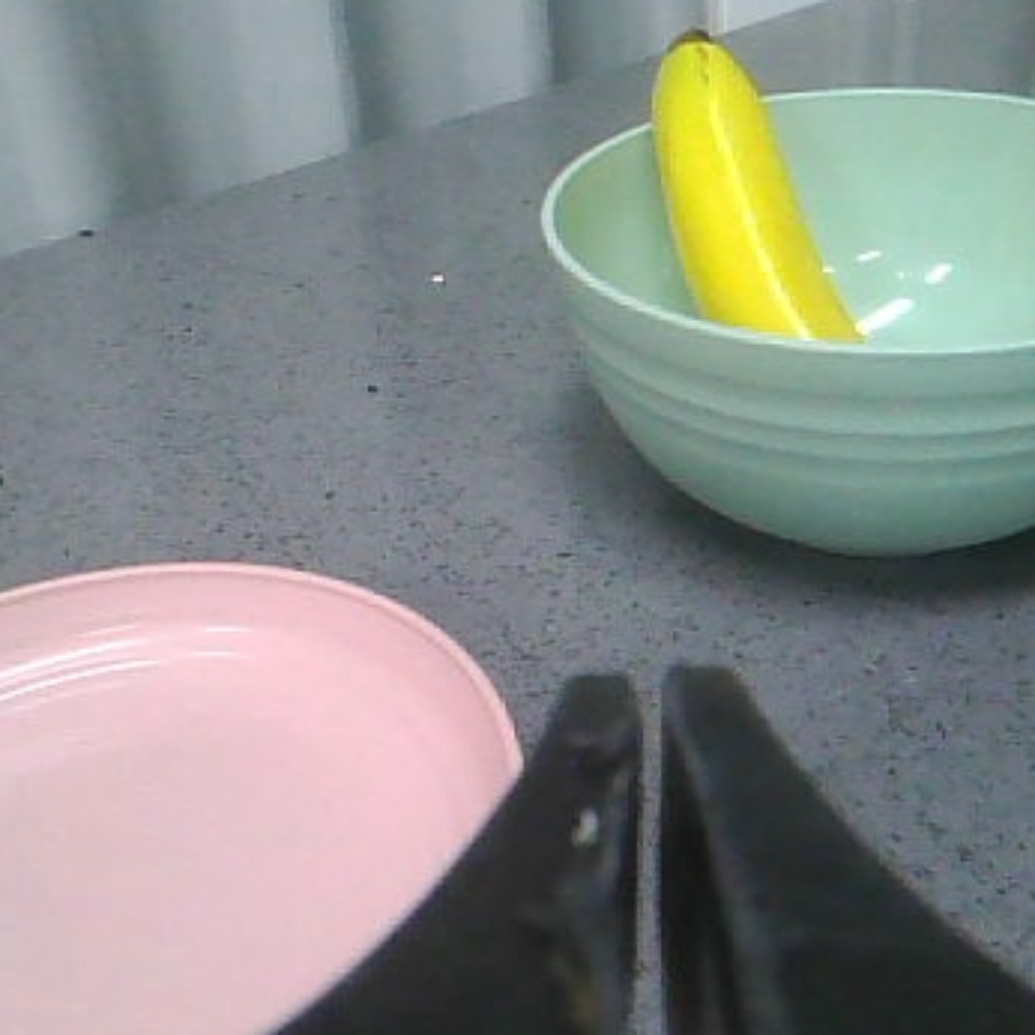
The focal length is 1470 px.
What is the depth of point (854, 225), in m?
0.509
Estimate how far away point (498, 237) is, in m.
0.651
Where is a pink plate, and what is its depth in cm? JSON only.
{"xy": [34, 854], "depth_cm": 33.7}
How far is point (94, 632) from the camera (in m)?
0.385
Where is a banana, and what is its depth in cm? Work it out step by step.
Pixel: (746, 249)
Edge pixels: (675, 227), (788, 180)
Size in the image = sqrt((788 - 675)^2 + (227 - 180)^2) = 122 px
Physical size: about 3.8 cm
Distance from the camera = focal length * physical size / size in the image = 1470 * 3.8 / 122 = 45.8 cm
